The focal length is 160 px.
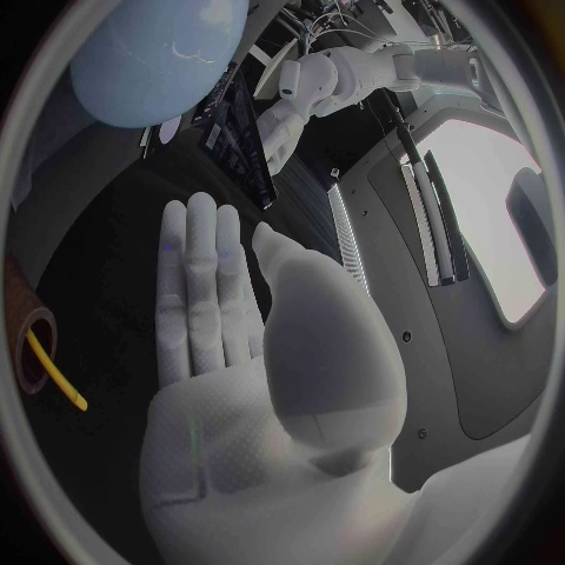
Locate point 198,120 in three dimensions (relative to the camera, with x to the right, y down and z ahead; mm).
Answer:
(-289, -468, 414)

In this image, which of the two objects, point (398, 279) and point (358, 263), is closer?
point (398, 279)

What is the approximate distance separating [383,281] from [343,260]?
0.578 metres

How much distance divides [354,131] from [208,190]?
2537 mm

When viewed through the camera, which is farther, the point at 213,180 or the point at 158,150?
the point at 213,180

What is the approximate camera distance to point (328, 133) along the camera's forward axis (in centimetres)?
202.0

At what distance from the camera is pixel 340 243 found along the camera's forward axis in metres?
1.986

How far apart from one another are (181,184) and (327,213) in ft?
6.378

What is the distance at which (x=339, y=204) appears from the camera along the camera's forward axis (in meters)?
2.250

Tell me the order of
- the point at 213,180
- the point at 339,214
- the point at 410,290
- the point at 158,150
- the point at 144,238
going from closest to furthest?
the point at 158,150 < the point at 144,238 < the point at 213,180 < the point at 410,290 < the point at 339,214

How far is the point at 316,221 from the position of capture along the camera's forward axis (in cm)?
171.0

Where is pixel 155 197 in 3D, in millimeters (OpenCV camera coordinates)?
(-553, -307, 549)

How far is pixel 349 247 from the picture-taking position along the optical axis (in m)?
1.844

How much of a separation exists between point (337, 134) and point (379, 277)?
1.955 meters

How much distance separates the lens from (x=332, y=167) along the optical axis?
7.675ft

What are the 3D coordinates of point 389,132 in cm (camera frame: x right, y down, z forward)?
(184.3, -199.1, 179.0)

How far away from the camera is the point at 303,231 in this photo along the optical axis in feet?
4.592

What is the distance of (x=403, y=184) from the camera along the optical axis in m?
1.400

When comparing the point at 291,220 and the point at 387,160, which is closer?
the point at 291,220

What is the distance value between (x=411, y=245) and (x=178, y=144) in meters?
1.992

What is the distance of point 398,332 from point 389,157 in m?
1.979

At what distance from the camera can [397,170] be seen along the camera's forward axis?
152.2 cm

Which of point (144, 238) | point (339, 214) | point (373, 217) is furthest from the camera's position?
point (339, 214)
